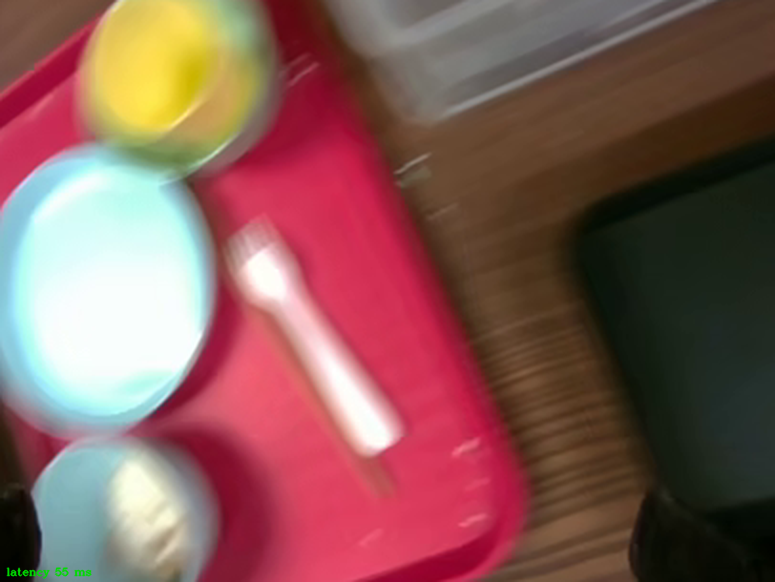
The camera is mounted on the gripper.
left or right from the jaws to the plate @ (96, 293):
left
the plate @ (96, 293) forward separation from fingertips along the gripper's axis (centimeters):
30.9
